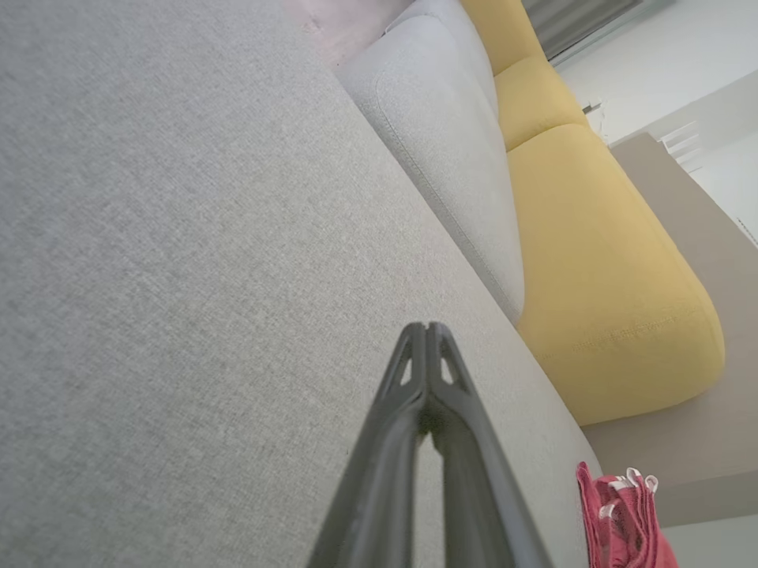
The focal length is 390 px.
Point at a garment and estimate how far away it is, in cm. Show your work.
Position in the image: (626, 521)
Opposite edges: (584, 521), (656, 511)
Apparent span = sqrt((656 - 584)^2 + (521 - 511)^2) = 73 px
Actual span ≈ 8.4 cm
Distance from the camera = focal length * actual span / apparent span = 390 * 8.4 / 73 = 44.9 cm
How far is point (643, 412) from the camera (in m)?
0.884
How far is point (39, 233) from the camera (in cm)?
13.0
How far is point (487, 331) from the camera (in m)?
0.437
